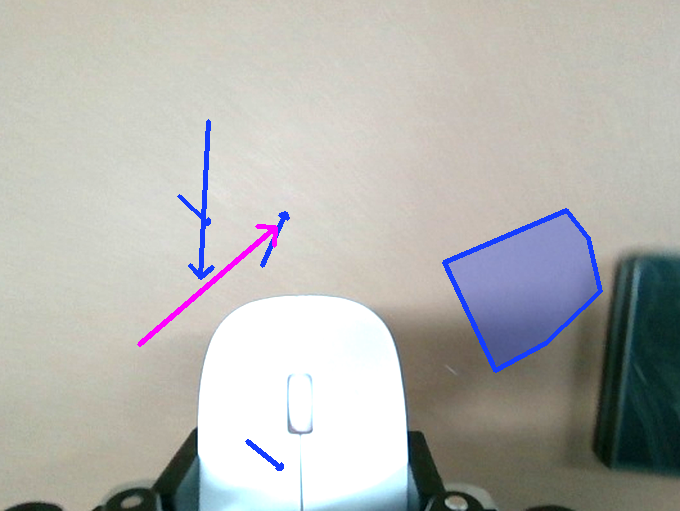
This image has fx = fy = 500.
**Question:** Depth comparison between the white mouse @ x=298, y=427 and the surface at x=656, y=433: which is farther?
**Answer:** the surface at x=656, y=433

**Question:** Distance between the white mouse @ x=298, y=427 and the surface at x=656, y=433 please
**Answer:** roughly 15.0 centimeters

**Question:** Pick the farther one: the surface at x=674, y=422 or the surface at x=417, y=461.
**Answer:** the surface at x=674, y=422

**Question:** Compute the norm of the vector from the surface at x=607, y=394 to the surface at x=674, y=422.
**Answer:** roughly 2.6 centimeters

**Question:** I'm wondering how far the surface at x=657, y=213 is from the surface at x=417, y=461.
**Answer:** roughly 14.7 centimeters

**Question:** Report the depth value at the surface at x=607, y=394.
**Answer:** roughly 19.9 centimeters

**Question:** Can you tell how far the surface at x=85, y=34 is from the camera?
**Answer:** roughly 20.9 centimeters

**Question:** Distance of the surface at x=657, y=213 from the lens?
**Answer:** roughly 20.1 centimeters

